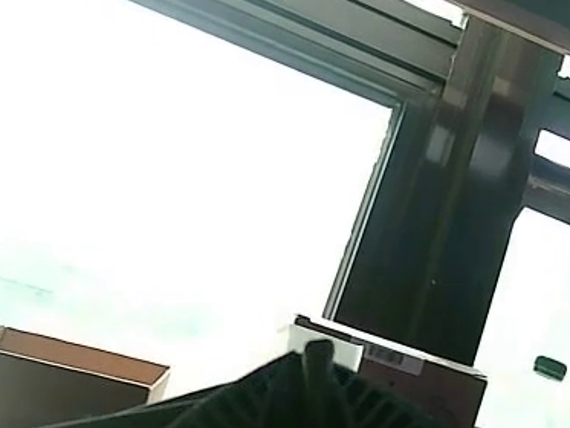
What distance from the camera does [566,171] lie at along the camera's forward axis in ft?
3.22

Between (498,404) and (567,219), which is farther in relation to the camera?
(567,219)

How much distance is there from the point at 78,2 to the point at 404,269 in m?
0.53

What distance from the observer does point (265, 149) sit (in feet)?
3.10

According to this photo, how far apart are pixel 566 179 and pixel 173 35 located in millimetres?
576

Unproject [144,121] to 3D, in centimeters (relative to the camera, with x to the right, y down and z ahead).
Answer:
(-18.1, -11.9, 93.0)

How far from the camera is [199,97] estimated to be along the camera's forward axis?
0.92m

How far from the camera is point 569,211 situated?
992mm

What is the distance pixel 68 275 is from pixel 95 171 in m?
0.14

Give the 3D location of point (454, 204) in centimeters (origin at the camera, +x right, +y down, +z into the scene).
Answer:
(22.6, -1.4, 91.5)

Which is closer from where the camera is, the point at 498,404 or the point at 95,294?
the point at 498,404

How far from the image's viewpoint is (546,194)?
98.7 cm

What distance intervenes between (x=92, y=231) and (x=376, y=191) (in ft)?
1.25

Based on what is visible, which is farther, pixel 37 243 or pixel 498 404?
pixel 37 243

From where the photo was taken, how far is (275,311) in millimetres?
972

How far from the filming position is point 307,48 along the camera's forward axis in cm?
88.1

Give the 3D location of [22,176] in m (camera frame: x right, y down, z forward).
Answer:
(-0.337, -0.047, 0.932)

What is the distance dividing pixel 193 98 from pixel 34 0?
0.704ft

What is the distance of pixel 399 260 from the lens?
91.8cm

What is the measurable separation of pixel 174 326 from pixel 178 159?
8.94 inches

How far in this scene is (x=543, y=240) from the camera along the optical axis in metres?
1.01
